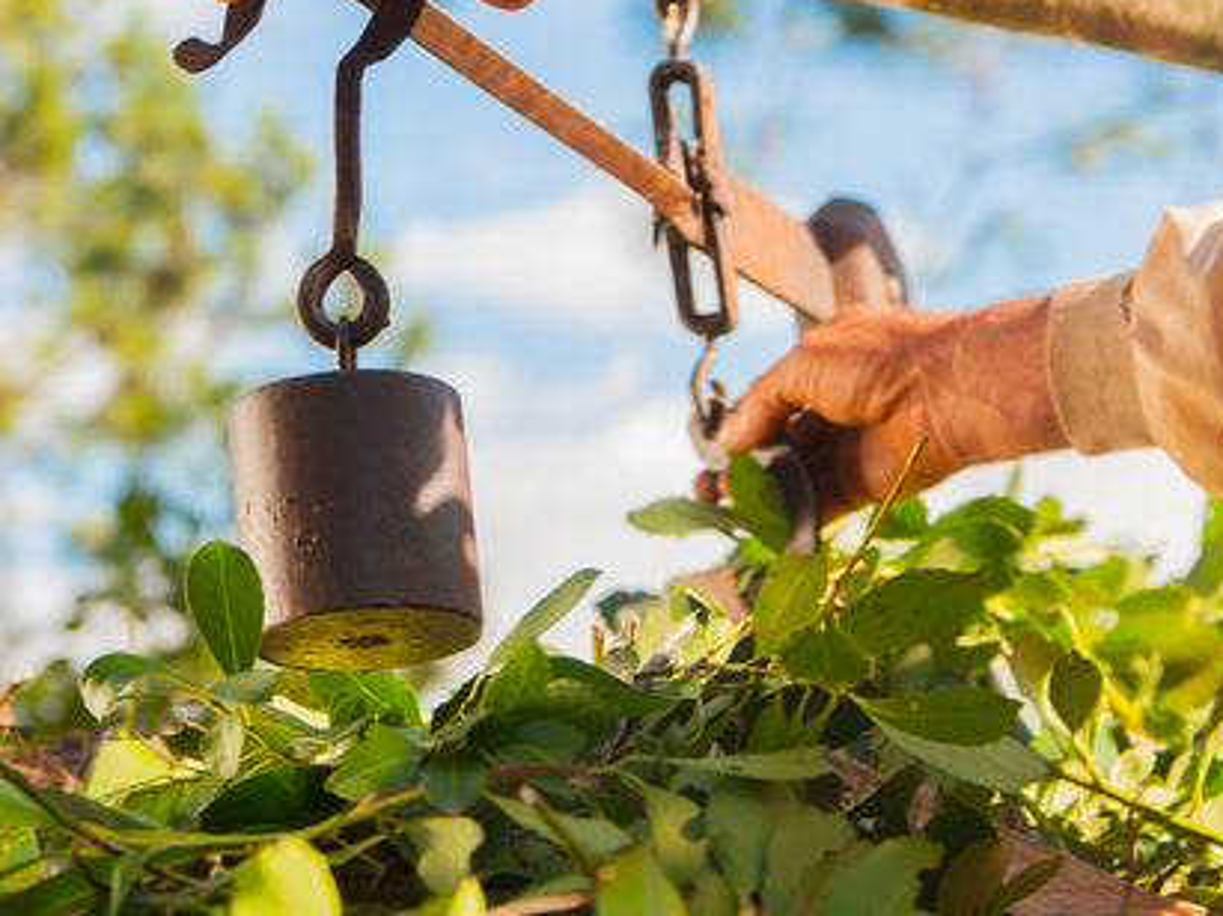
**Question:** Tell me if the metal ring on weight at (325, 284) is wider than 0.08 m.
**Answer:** no

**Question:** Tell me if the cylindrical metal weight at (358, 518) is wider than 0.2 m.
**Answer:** no

